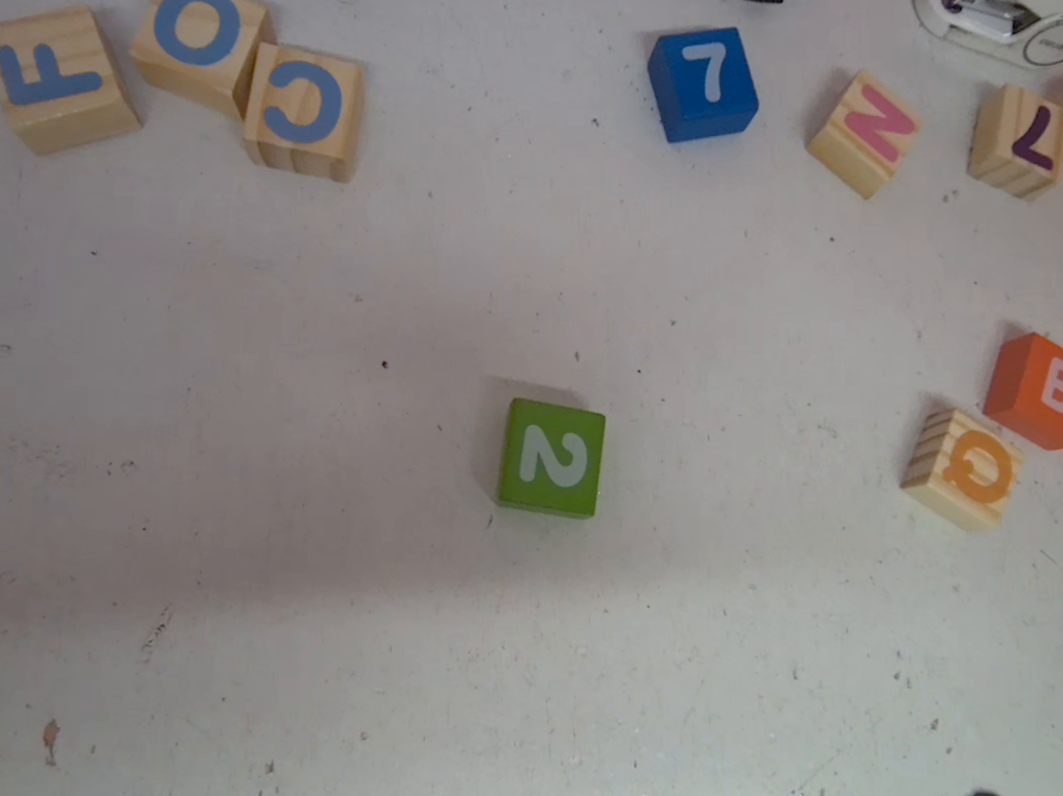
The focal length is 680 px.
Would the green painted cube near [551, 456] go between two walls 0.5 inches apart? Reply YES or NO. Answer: NO
